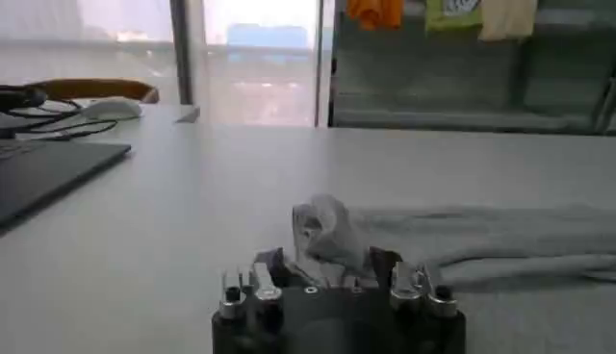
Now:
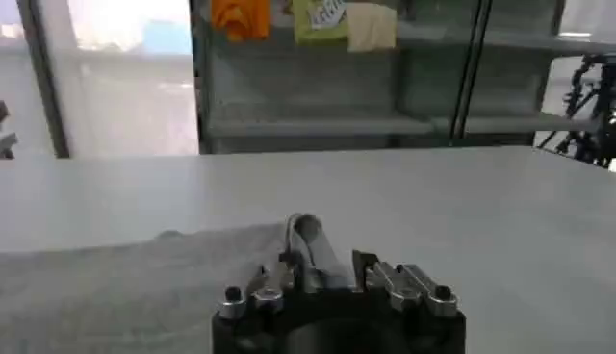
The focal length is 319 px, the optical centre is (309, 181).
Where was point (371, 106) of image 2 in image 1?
[484, 100]
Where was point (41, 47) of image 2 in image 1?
[183, 41]
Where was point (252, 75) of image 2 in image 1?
[366, 66]
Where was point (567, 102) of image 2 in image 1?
out of view
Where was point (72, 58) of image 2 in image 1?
[205, 50]
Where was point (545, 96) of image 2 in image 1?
out of view
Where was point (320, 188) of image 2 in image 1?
[504, 160]
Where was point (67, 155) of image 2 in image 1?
hidden
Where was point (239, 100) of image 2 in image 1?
[350, 90]
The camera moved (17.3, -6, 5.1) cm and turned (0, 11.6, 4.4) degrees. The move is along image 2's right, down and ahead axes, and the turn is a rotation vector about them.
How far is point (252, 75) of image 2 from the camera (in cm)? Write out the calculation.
Match in image 1: (366, 66)
Lens distortion: small
Without the rotation = (366, 66) rotated by (0, -11.6, -4.4) degrees = (292, 66)
Parallax in x = 292 - 252 = 40 px
Pixels from centre = 292 - 309 = -17 px
Depth = (focal length · move right - pixels from centre · move ahead) / parallax = (319 · 17.3 - (-17) · 5.1) / 40 = (5518.7 - (-86.7)) / 40 = 5605.4 / 40 = 140.1 cm
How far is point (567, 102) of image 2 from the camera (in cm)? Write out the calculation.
Match in image 1: out of view, so can't triangulate
Depth by eye ≈ 175.7 cm
